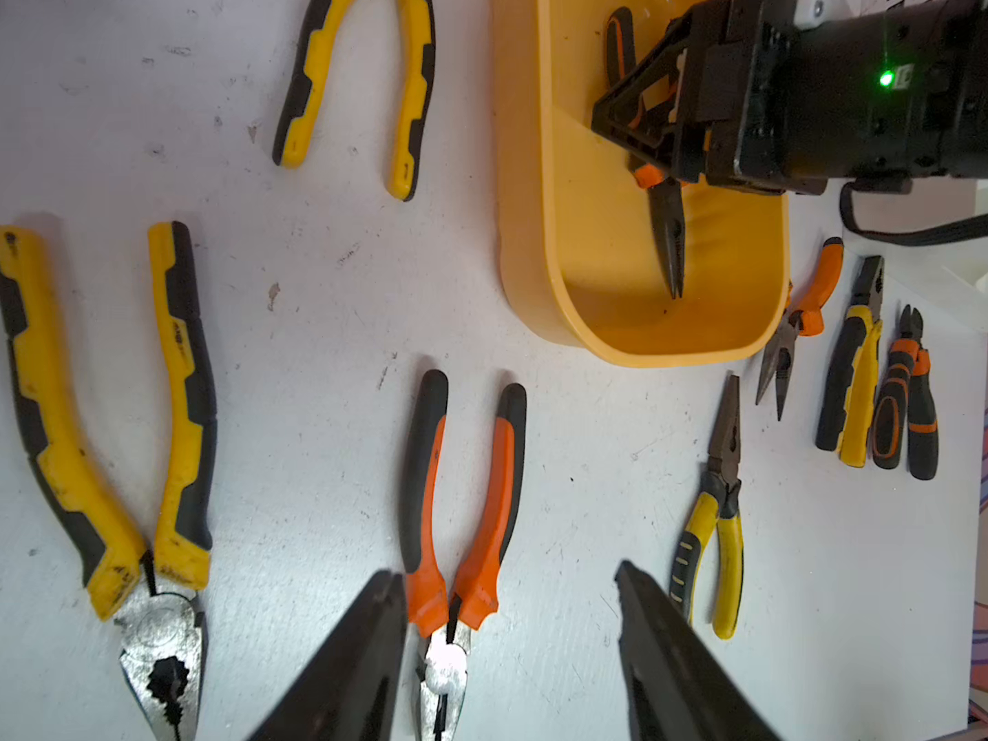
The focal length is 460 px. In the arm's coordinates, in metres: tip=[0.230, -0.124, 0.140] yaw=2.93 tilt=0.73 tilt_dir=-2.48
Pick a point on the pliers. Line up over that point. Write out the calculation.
Pliers: pixel (140, 582)
Spot straight below the gripper: (364, 473)
Gap right in the image ≈ -0.078 m
Gap up in the image ≈ -0.024 m
Image right, in the arm's axes = (cos(yaw), sin(yaw)) = (cos(2.93), sin(2.93)) = (-0.978, 0.210)
Image up, in the arm's axes = (-sin(yaw), cos(yaw)) = (-0.210, -0.978)
Move = gap right × image right + gap up × image up = -0.078 × (-0.978, 0.210) + (-0.024) × (-0.210, -0.978) = (0.081, 0.007) m
Goal = tip + move = (0.230, -0.124) + (0.081, 0.007) = (0.311, -0.117) m
Length of the move = √(0.081² + 0.007²) = 0.081 m
Lined up before moving (within 0.02 m)? 0.081 ≥ 0.02, so no
